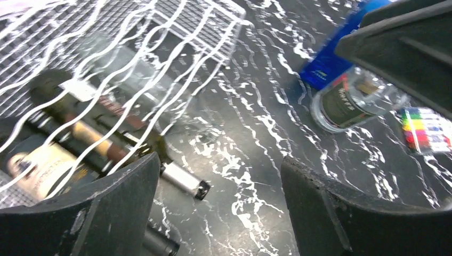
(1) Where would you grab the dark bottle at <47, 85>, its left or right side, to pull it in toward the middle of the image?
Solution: right
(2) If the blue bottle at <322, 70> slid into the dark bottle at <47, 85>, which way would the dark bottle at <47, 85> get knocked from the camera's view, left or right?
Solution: left
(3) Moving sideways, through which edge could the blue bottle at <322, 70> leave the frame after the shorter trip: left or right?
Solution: right
